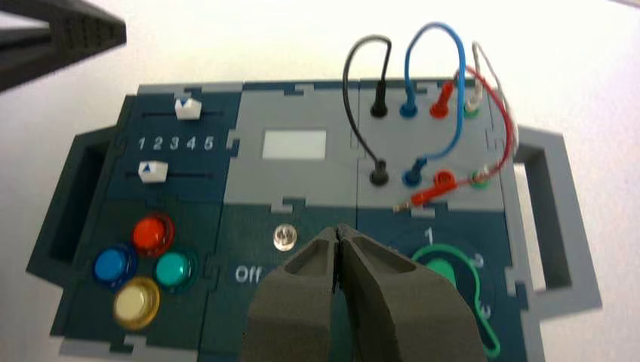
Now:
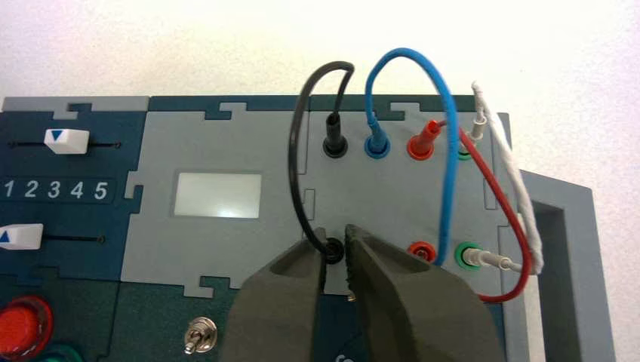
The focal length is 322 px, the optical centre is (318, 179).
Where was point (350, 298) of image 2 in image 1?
[395, 209]
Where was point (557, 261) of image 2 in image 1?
[543, 185]
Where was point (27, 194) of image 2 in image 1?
[155, 147]
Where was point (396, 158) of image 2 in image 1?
[422, 118]
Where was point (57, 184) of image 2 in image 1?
[177, 139]
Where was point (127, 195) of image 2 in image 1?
[228, 145]
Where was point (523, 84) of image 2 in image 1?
[515, 87]
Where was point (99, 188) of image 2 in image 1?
[207, 141]
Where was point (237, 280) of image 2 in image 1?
[310, 200]
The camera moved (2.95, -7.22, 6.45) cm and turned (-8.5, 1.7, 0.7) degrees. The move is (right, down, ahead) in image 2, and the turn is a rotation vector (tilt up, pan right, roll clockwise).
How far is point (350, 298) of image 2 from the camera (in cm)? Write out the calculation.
In image 1: (395, 209)
Lens distortion: small
Corrected for the turn = (395, 209) rotated by (8.5, -1.7, -0.7) degrees = (385, 160)
Parallax in y = 160 - 298 = -138 px
Pixels from centre = 160 - 179 = -19 px
Depth = (focal length · move down - pixels from centre · move ahead) / parallax = (322 · (-7.22) - (-19) · 6.45) / (-138) = (-2324.84 - (-122.55)) / (-138) = -2202.29 / (-138) = 16.0 cm
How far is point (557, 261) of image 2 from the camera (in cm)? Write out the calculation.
In image 1: (543, 185)
Lens distortion: small
Corrected for the turn = (543, 185) rotated by (8.5, -1.7, -0.7) degrees = (531, 135)
Parallax in y = 135 - 261 = -126 px
Pixels from centre = 135 - 179 = -44 px
Depth = (focal length · move down - pixels from centre · move ahead) / parallax = (322 · (-7.22) - (-44) · 6.45) / (-126) = (-2324.84 - (-283.8)) / (-126) = -2041.04 / (-126) = 16.2 cm
